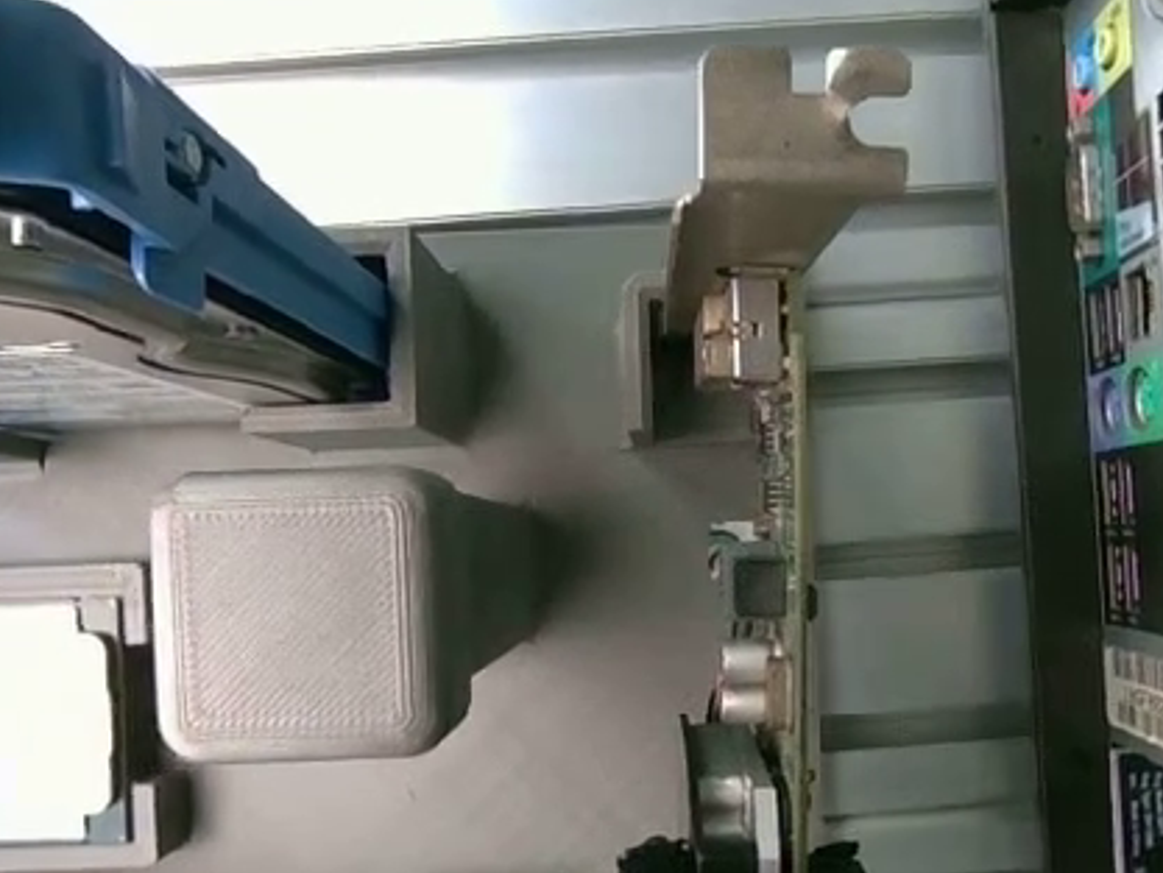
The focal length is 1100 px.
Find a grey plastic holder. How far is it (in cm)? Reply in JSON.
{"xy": [333, 603], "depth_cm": 10.7}
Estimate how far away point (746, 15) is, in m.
0.251
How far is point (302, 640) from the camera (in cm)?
10.7
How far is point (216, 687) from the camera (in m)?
0.107
